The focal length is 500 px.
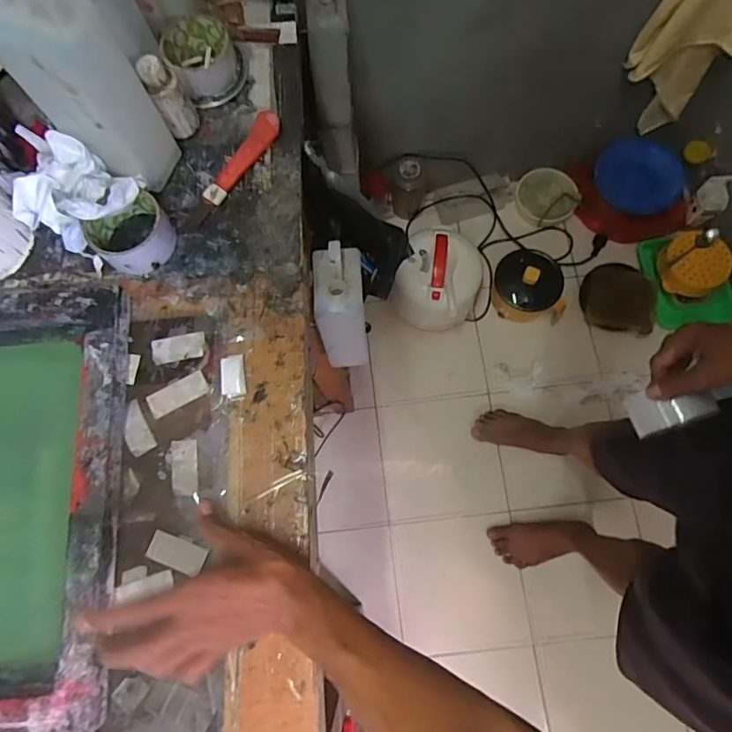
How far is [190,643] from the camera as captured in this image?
390 millimetres

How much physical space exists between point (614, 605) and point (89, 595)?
108.4cm

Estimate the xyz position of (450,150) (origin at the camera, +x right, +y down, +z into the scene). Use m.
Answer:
(0.222, -0.569, 1.320)

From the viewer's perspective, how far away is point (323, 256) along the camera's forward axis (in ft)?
2.02

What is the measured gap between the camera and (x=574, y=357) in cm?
130.5

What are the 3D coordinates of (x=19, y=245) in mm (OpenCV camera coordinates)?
(-381, -133, 551)

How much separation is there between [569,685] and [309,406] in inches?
39.32

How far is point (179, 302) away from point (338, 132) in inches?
21.27

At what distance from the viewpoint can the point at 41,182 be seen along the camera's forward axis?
547 millimetres

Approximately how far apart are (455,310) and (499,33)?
2.021 ft

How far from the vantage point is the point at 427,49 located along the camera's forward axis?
3.642 feet

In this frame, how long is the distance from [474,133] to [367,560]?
111.5 cm

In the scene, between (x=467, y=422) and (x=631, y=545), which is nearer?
(x=631, y=545)

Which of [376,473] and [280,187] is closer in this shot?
[280,187]

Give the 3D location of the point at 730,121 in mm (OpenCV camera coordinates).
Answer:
(810, -544, 1111)

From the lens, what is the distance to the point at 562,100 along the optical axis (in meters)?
1.25

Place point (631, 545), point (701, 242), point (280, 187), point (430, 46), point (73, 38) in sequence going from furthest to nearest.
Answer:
point (701, 242) > point (430, 46) > point (631, 545) > point (280, 187) > point (73, 38)

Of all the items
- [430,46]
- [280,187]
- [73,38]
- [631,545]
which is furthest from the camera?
[430,46]

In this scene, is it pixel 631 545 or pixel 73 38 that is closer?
pixel 73 38

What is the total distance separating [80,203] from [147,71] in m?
0.15

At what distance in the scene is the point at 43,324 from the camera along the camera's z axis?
1.747ft

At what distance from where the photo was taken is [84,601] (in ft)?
1.45

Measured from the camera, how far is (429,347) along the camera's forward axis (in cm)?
130.6
